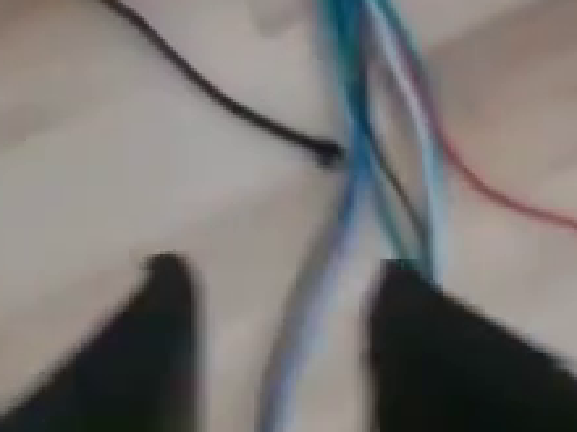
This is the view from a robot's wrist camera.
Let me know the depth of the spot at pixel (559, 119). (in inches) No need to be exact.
Roughly 11 in from the viewpoint.
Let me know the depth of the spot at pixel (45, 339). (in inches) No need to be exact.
Roughly 9 in from the viewpoint.
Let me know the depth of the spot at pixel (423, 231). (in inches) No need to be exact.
Roughly 11 in from the viewpoint.
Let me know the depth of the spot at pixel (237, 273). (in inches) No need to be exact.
Roughly 10 in from the viewpoint.
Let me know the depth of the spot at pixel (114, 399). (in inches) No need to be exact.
Roughly 3 in from the viewpoint.
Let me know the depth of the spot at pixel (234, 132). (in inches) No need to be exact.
Roughly 10 in from the viewpoint.
